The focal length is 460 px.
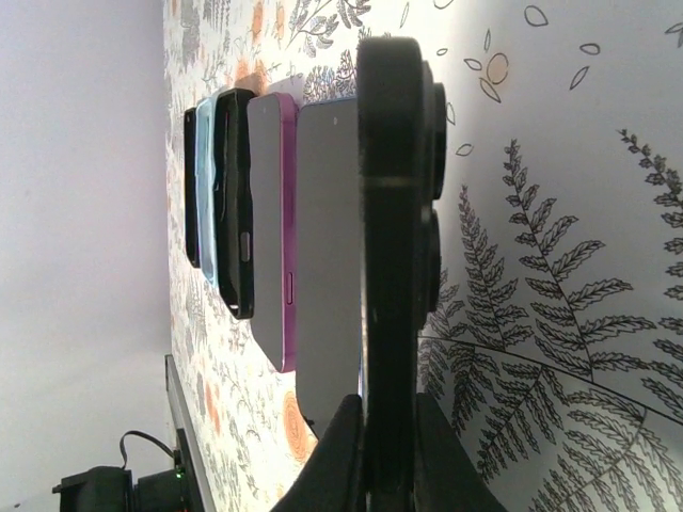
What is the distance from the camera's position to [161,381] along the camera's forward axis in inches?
36.62

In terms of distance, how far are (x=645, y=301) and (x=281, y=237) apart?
6.99 inches

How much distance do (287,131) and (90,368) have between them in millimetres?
815

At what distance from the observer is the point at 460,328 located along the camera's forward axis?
0.415 feet

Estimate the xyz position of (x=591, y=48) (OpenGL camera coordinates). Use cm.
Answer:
(4.9, 4.1, -8.6)

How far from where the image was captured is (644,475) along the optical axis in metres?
0.080

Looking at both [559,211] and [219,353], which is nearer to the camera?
[559,211]

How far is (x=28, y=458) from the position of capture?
0.865m

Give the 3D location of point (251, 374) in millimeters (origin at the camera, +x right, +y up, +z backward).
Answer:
(-65, -87, -343)

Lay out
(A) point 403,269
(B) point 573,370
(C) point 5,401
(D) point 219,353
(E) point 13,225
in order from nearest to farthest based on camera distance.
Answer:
(A) point 403,269 < (B) point 573,370 < (D) point 219,353 < (E) point 13,225 < (C) point 5,401

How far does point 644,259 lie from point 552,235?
0.021 metres

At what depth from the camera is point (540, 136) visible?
9.8cm

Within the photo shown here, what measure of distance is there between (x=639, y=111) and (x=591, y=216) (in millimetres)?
21

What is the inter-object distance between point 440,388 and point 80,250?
2.647 feet

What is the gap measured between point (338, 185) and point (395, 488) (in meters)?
0.116

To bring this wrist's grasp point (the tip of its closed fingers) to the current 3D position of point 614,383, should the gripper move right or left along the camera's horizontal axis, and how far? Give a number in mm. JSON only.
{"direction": "right", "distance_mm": 42}

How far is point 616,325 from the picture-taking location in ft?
0.275

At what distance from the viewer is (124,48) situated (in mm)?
738

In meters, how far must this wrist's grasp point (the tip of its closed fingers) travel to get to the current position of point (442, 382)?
0.045

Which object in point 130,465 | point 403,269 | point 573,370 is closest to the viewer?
point 403,269

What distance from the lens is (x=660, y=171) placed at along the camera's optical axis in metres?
0.075

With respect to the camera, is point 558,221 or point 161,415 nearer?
point 558,221

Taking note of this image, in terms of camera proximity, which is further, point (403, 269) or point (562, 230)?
point (562, 230)

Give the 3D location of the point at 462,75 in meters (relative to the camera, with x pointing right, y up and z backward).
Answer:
(0.033, 0.049, -0.121)

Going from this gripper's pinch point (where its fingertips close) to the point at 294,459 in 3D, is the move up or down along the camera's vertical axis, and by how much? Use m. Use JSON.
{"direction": "down", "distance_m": 0.083}

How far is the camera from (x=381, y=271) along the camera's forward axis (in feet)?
0.197

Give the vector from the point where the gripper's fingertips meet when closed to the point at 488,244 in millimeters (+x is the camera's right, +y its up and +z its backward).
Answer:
(26, 38, -20)
